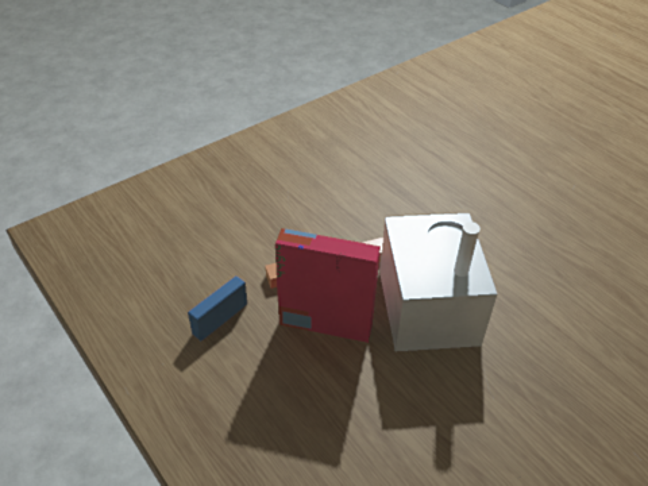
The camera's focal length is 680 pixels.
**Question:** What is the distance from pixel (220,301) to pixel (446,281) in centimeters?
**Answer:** 19 centimetres

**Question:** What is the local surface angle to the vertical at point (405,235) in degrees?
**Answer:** 90 degrees

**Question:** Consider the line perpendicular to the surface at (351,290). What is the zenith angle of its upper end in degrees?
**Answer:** 90 degrees

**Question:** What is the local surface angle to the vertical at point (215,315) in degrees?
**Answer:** 1 degree

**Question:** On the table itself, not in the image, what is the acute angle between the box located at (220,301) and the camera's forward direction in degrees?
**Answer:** 41 degrees

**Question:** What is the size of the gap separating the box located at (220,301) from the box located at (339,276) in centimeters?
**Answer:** 3 centimetres

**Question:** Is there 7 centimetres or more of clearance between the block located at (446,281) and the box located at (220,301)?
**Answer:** yes

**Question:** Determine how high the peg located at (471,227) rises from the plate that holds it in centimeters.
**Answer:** 5 centimetres

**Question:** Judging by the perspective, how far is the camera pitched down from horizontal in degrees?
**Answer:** 46 degrees

